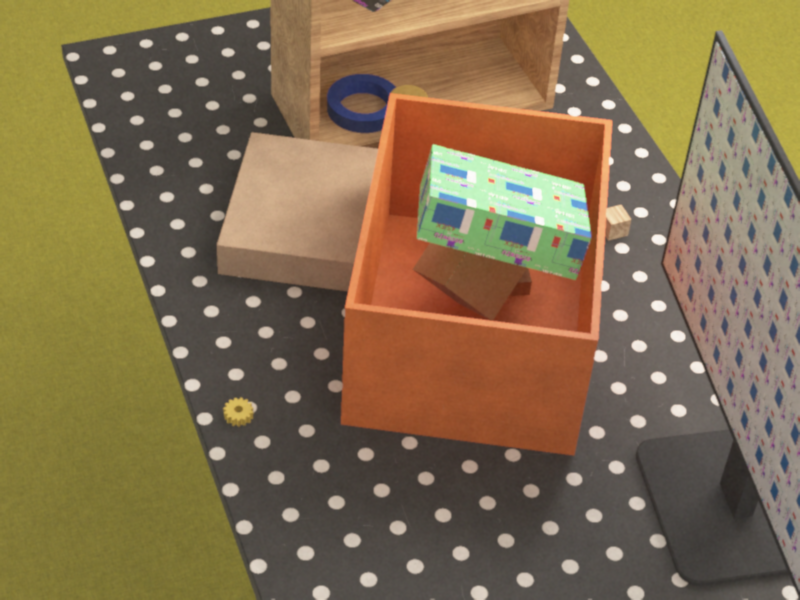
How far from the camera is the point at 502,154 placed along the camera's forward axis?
7.366 feet

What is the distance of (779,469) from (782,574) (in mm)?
205

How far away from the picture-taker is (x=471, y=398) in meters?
2.021

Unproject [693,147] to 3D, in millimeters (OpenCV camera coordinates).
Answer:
(356, -185, 1982)

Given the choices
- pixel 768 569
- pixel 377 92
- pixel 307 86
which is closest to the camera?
pixel 768 569

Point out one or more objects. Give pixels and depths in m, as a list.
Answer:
- cube (616, 223): 2.325 m
- box (503, 212): 1.980 m

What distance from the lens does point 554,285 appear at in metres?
2.275

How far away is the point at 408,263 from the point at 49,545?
3.240 ft

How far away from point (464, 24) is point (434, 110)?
204 millimetres

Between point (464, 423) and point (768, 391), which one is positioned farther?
point (464, 423)

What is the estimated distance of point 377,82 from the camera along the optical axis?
2.503 m

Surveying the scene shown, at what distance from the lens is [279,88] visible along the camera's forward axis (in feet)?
8.129

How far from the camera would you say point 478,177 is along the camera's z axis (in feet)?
6.738

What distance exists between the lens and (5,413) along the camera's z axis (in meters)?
3.075

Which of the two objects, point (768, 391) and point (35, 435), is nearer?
point (768, 391)

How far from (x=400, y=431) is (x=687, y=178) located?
0.481m

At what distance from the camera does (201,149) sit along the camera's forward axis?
7.992 feet

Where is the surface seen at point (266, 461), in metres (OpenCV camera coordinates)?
(-0.167, 0.202, 2.045)
